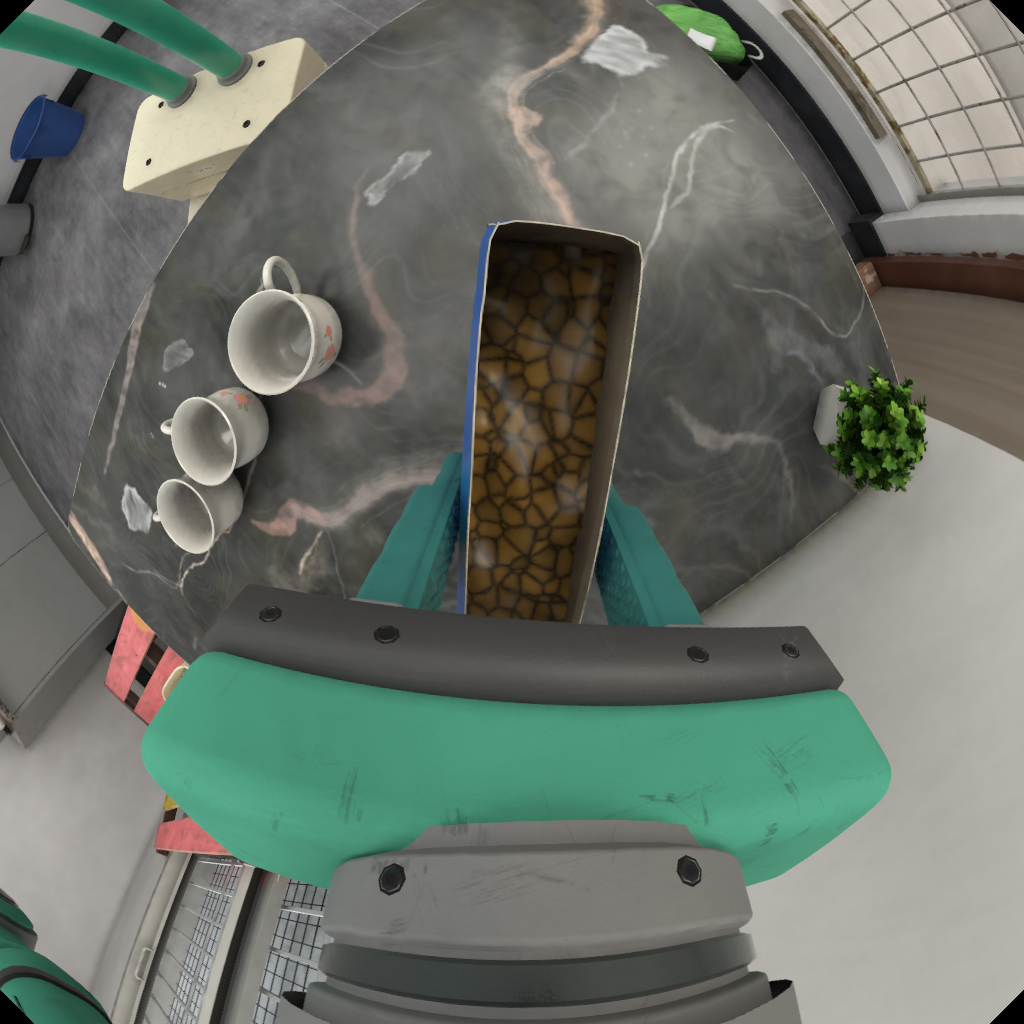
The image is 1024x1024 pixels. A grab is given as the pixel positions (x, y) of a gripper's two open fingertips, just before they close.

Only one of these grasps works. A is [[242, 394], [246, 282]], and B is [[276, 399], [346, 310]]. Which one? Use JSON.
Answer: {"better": "B", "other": "slips"}

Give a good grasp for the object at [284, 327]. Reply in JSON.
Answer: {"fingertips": [[284, 398], [313, 279]]}

